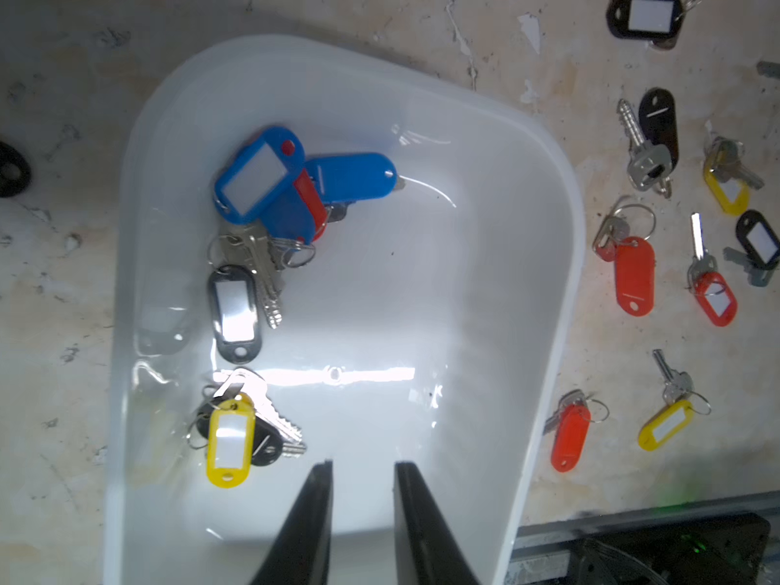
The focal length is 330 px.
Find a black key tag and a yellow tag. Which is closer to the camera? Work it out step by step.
Black key tag: at (639, 19), depth ≈ 18.8 cm
Yellow tag: at (674, 417), depth ≈ 24.9 cm
Compare the depths: 18.8 < 24.9
Closer: black key tag
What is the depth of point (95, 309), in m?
0.154
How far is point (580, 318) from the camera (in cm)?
21.4
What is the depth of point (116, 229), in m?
0.150
